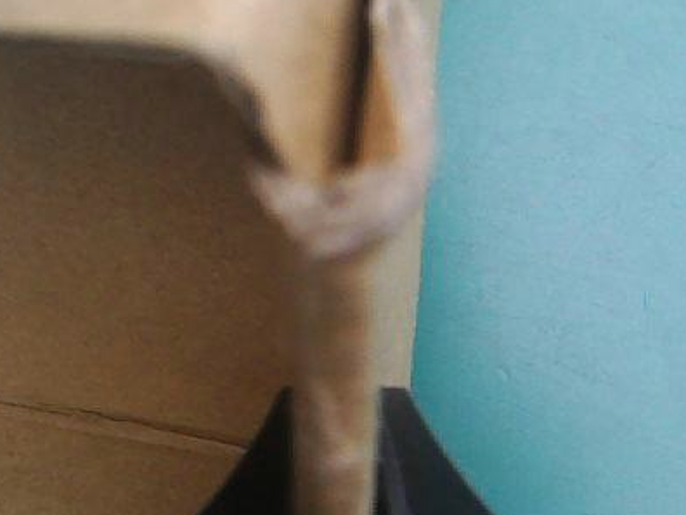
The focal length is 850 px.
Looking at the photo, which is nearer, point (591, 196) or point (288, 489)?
point (288, 489)

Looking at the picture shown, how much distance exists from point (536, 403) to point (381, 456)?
0.571ft

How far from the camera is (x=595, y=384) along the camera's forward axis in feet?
0.86

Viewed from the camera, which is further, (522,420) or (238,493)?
(522,420)

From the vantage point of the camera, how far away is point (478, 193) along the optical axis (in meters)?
0.28

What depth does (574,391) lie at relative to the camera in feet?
0.86

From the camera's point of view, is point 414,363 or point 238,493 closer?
point 238,493

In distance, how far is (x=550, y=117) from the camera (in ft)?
0.90

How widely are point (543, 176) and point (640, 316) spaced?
0.171ft

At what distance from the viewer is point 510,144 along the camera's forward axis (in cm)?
27.5

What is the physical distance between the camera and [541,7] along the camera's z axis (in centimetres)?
28.0

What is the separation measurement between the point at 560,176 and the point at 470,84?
1.66 inches

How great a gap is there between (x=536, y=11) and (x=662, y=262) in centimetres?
9.1

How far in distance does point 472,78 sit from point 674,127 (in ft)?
0.21

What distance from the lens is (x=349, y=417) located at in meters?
0.10

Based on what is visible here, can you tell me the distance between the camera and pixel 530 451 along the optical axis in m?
0.26

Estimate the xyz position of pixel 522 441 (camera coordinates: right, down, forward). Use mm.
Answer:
(54, 55, 262)

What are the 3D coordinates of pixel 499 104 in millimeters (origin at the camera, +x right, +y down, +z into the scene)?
(51, -50, 278)

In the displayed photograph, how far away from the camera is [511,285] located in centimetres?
26.9

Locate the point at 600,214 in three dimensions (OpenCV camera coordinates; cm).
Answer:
(8.0, -1.4, 26.8)
